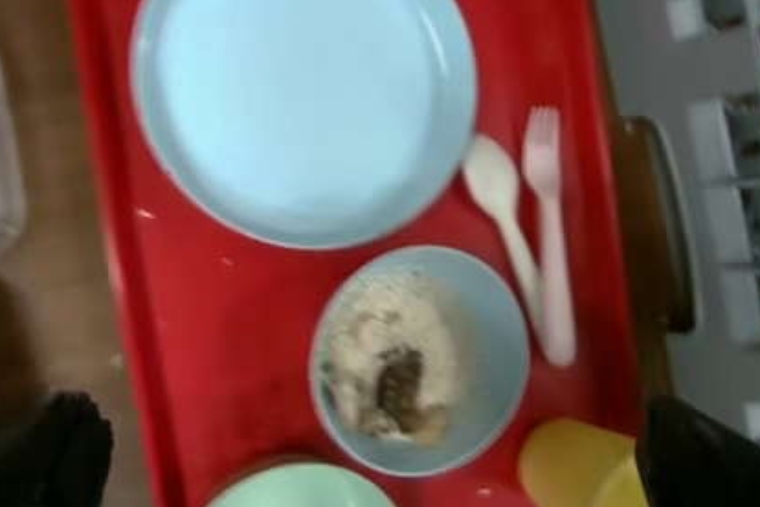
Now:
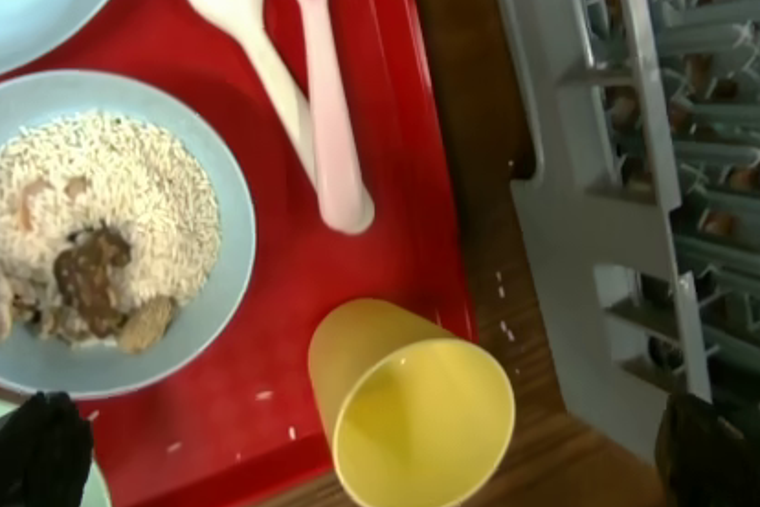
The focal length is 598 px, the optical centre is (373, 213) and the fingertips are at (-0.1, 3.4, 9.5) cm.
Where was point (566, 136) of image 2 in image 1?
[725, 305]
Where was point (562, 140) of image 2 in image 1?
[722, 307]
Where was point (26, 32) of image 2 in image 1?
[371, 212]
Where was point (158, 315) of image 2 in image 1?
[439, 419]
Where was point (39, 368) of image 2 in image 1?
[368, 450]
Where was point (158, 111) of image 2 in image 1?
[453, 270]
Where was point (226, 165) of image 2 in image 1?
[510, 311]
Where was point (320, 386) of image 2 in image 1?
[530, 485]
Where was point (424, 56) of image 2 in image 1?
[619, 241]
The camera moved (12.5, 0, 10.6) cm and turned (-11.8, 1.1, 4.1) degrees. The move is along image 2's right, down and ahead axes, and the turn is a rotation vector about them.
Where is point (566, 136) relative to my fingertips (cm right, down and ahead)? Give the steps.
Same point in image 1: (725, 305)
Lens distortion: small
Corrected for the turn = (725, 305) rotated by (11.8, -1.1, -4.1) degrees = (709, 156)
Parallax in x = 709 − 566 = 143 px
Pixels from centre = 709 − 373 = 336 px
Depth = (focal length × move right − pixels from centre × move ahead) / parallax = (598 × 12.5 − 336 × 10.6) / 143 = (7475 − 3561.6) / 143 = 3913.4 / 143 = 27.4 cm
Right of the camera = (x − centre x) × depth / focal length = (566 − 373) × 27.4 / 598 = 8.8 cm
Down from the camera = (y − centre y) × depth / focal length = (136 − 213) × 27.4 / 598 = -3.5 cm
Offset = (right, down, depth) − fingertips = (8.8, -3.5, 27.4) − (-0.1, 3.4, 9.5) = (8.9, -6.9, 17.9) cm
If I closed now, would that point be between the fingertips? no
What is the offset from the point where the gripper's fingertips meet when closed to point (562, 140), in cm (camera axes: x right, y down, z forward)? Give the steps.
Same point in image 1: (722, 307)
Lens distortion: small
Corrected for the turn = (722, 307) rotated by (11.8, -1.1, -4.1) degrees = (706, 159)
Parallax in x = 706 − 562 = 144 px
Pixels from centre = 706 − 373 = 333 px
Depth = (focal length × move right − pixels from centre × move ahead) / parallax = (598 × 12.5 − 333 × 10.6) / 144 = (7475 − 3529.8) / 144 = 3945.2 / 144 = 27.4 cm
Right of the camera = (x − centre x) × depth / focal length = (562 − 373) × 27.4 / 598 = 8.7 cm
Down from the camera = (y − centre y) × depth / focal length = (140 − 213) × 27.4 / 598 = -3.3 cm
Offset = (right, down, depth) − fingertips = (8.7, -3.3, 27.4) − (-0.1, 3.4, 9.5) = (8.8, -6.7, 17.9) cm
If I closed now, would that point be between the fingertips? no
